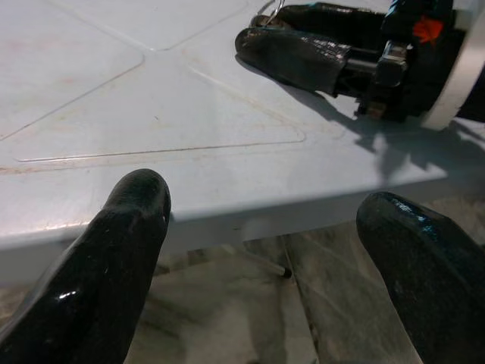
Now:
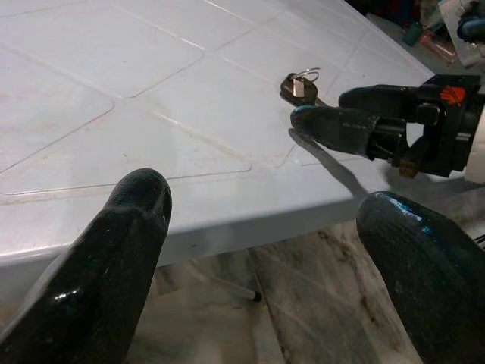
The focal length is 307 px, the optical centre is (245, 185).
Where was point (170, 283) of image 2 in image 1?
[201, 254]
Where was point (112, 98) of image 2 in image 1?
[142, 51]
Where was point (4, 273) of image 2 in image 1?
[14, 256]
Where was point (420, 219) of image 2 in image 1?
on the gripper
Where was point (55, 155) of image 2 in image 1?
[75, 116]
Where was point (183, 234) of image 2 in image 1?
[225, 217]
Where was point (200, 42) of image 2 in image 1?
out of view
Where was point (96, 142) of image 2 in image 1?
[123, 102]
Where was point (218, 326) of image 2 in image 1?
[247, 299]
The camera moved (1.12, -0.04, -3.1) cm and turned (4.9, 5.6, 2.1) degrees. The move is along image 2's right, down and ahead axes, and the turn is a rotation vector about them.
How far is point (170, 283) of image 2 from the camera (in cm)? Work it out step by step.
In image 1: (201, 254)
Lens distortion: small
Without the rotation = (201, 254) rotated by (-4.9, -5.6, -2.1) degrees = (172, 286)
Disparity in y = 286 − 283 = 3 px, too small to triangulate
Depth ≈ 86.3 cm
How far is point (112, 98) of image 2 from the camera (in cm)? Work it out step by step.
In image 1: (142, 51)
Lens distortion: small
Without the rotation = (142, 51) rotated by (-4.9, -5.6, -2.1) degrees = (107, 81)
Disparity in y = 81 − 98 = -17 px
Pixels from centre = 81 − 185 = -104 px
Depth = (focal length × move down − pixels from centre × move ahead) / disparity = (307 × (-0.04) − (-104) × (-3.1)) / (-17) = (-12.28 − 322.4) / (-17) = -334.68 / (-17) = 19.7 cm
